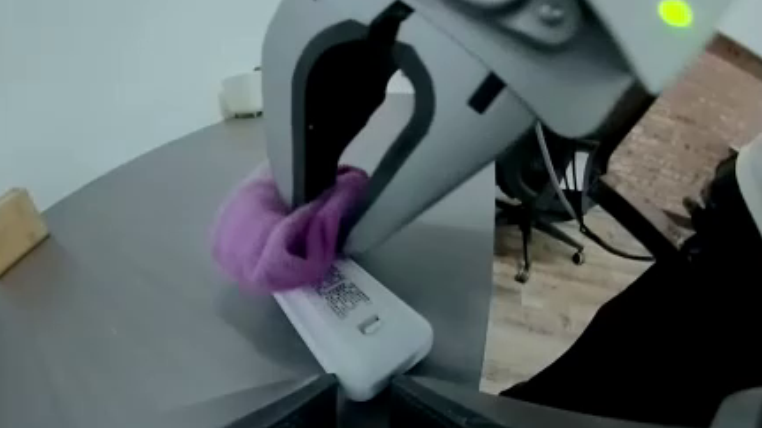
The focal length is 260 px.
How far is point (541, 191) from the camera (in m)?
0.913
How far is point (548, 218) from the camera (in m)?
1.012
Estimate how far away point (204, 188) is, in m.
0.317
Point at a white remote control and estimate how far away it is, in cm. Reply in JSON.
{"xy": [356, 319], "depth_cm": 10.3}
